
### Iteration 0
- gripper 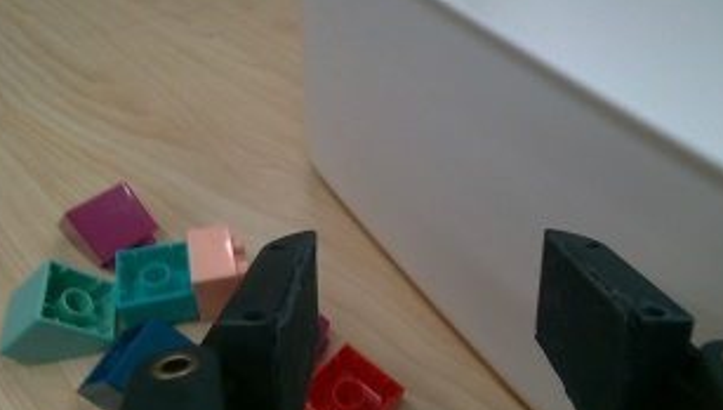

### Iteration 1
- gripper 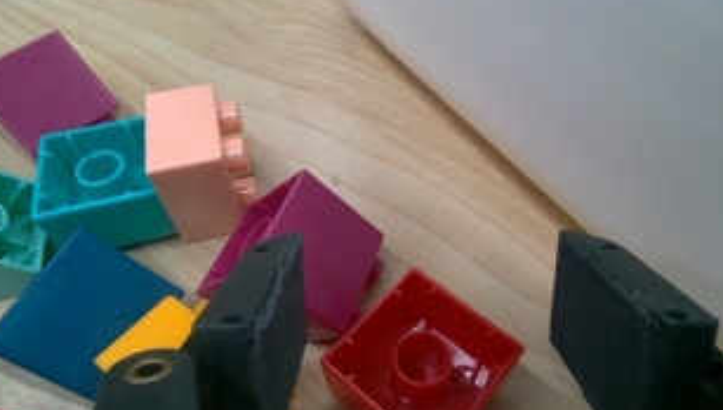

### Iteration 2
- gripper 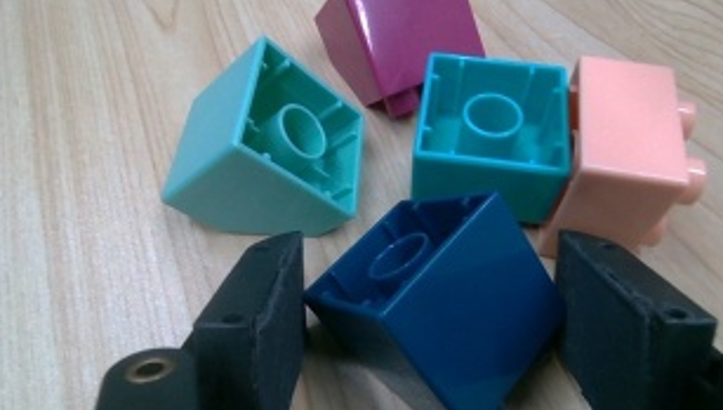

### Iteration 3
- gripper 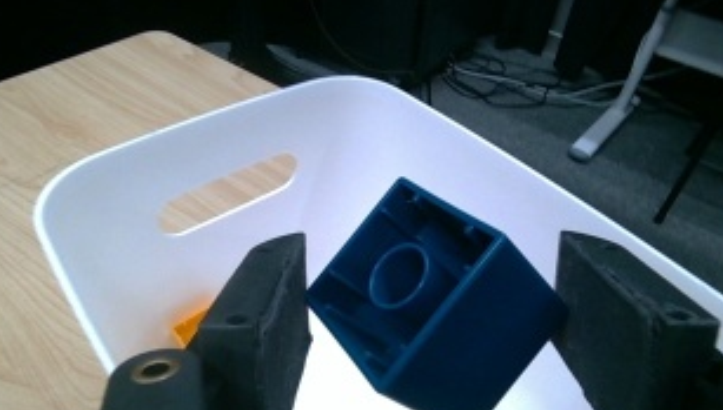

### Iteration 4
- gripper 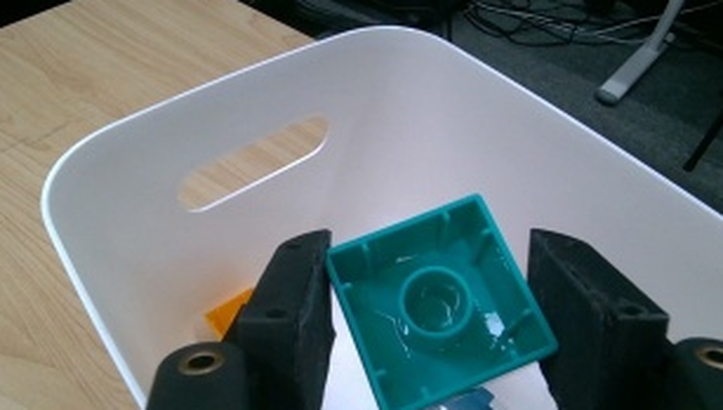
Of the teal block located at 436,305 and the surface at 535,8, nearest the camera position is the teal block located at 436,305.
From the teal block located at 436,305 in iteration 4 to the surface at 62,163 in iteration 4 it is 5.6 in.
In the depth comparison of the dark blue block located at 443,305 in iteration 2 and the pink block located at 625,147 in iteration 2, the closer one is the dark blue block.
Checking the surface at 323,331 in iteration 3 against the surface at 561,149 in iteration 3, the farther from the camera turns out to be the surface at 561,149 in iteration 3.
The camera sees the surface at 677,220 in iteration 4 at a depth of 7.2 in.
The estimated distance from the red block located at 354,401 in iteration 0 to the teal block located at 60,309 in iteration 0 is 5.0 in.
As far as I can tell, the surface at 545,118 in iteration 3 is 68.3 in from the camera.
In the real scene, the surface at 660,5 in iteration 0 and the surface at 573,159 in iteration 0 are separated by 7.4 in, point to point.
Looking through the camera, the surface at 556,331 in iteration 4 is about 3.3 in away.
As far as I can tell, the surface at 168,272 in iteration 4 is 9.6 in from the camera.
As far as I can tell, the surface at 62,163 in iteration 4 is 6.9 in from the camera.
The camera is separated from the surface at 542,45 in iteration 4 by 66.3 in.
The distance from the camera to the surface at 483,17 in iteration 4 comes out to 70.1 in.
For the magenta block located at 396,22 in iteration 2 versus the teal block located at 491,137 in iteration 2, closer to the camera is the teal block.
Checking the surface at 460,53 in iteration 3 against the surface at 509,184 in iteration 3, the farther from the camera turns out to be the surface at 460,53 in iteration 3.
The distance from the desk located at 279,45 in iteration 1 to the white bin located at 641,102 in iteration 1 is 5.9 in.
